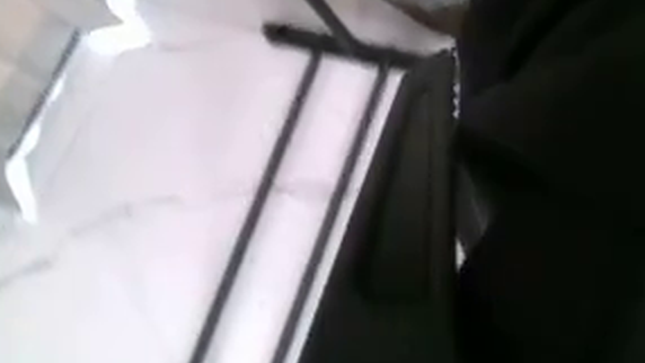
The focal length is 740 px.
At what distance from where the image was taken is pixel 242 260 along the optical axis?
131.3 cm

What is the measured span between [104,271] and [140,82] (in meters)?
0.376

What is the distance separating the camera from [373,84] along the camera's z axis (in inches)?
51.36

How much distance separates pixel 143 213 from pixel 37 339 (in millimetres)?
286

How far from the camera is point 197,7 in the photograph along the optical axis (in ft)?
4.999

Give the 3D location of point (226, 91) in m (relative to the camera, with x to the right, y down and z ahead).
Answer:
(-0.178, -0.175, 1.433)

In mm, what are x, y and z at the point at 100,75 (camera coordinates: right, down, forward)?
(-449, -222, 1566)

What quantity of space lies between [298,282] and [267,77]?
1.304 feet

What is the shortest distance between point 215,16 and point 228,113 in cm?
22.5

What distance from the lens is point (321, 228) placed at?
49.92 inches

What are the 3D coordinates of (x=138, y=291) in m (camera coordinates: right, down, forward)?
(-0.316, 0.190, 1.381)

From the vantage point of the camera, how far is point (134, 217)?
1433 mm

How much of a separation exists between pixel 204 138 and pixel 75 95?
13.17 inches

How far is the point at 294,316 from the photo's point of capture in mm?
1242

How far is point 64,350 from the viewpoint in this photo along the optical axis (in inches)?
55.35

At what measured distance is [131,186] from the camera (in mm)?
1456

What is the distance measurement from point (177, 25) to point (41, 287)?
55.9 centimetres

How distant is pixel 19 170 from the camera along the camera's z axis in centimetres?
155.6
